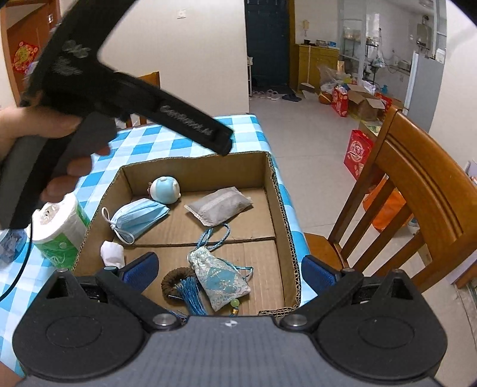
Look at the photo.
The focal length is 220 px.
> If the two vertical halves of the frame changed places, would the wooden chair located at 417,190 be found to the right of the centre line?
No.
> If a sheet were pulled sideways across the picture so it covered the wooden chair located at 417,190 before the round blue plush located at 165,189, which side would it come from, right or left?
Right.
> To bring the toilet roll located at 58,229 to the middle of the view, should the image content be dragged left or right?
Right.
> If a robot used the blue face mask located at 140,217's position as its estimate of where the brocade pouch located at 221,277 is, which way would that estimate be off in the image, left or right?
Left.
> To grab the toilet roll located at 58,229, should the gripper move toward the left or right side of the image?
Left.
